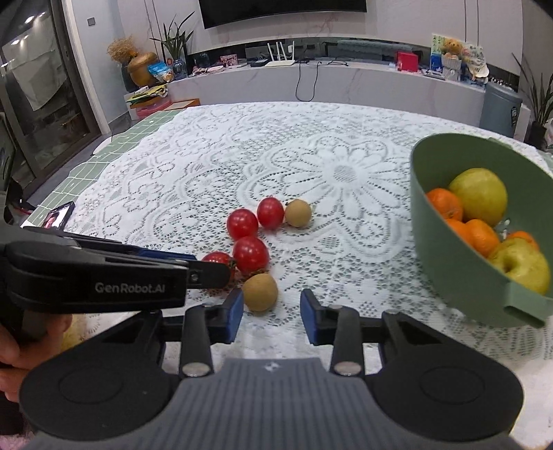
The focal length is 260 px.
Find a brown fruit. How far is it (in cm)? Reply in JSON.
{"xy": [259, 291], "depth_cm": 18.1}
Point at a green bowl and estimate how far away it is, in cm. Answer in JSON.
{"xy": [449, 262], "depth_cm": 12.9}
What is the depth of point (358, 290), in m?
0.194
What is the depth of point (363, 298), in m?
0.188
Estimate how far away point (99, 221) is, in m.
0.314
